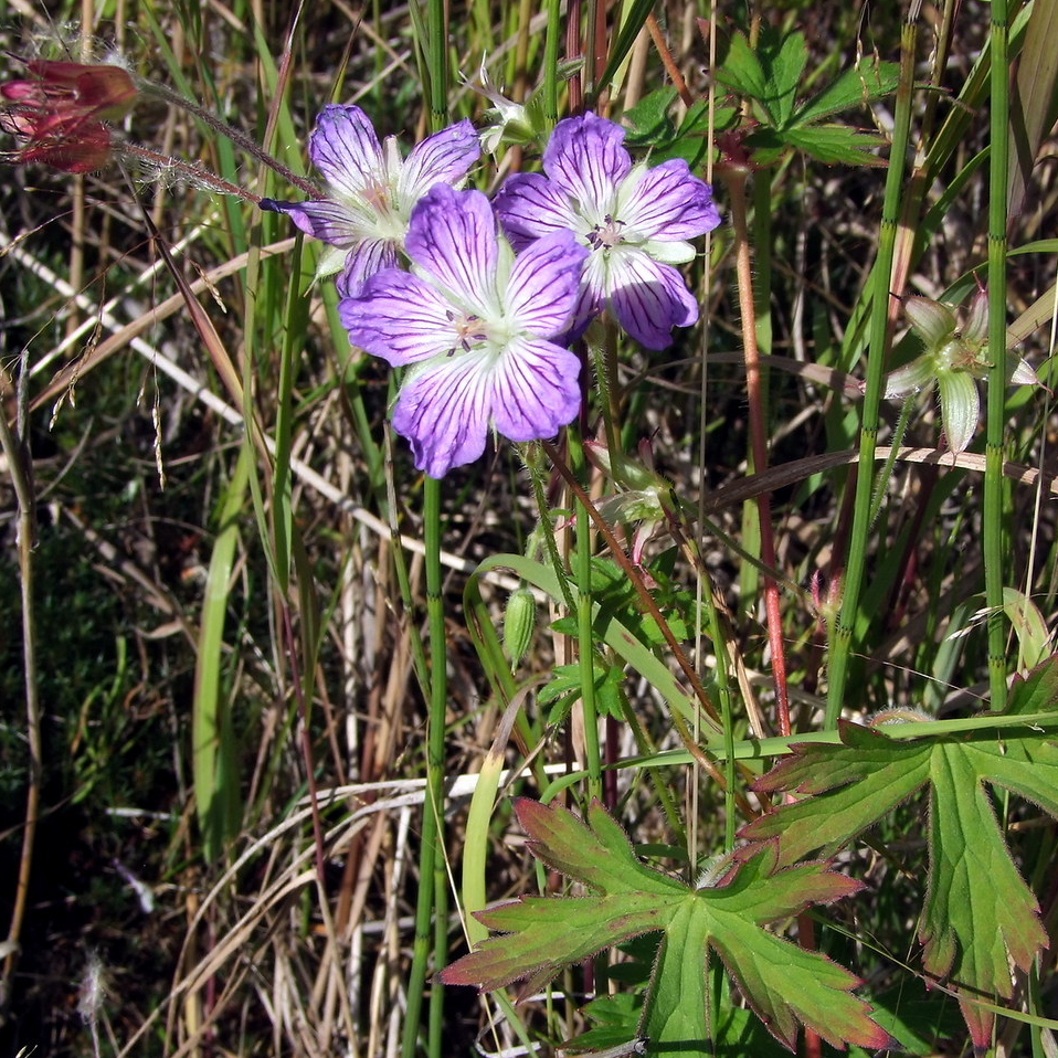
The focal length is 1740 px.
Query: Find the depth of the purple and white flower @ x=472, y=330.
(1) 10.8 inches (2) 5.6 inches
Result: (1)
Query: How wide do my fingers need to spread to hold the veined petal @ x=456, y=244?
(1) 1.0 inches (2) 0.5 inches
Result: (2)
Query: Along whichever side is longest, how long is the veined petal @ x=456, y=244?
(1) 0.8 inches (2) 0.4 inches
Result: (1)
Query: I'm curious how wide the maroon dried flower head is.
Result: 0.7 inches
